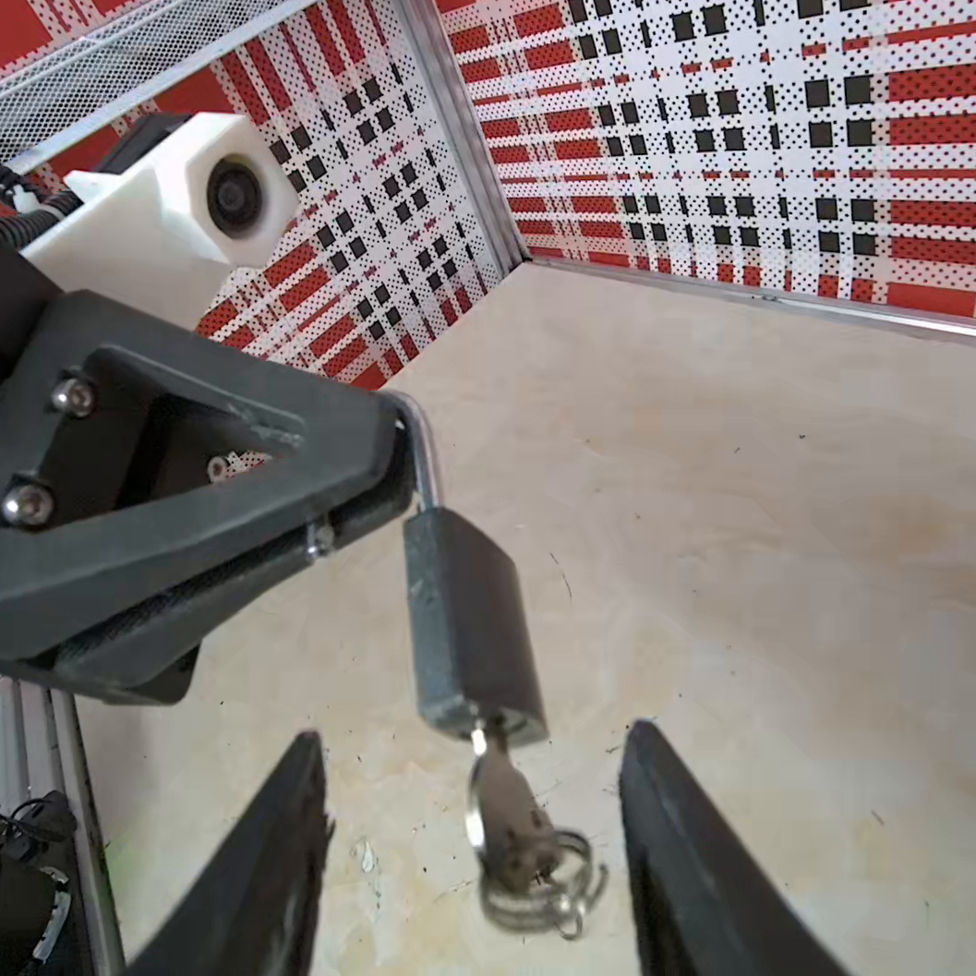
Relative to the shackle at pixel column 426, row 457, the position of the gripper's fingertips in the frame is lower.
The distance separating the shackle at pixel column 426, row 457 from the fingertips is 4.6 cm.
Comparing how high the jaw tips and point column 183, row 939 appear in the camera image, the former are higher.
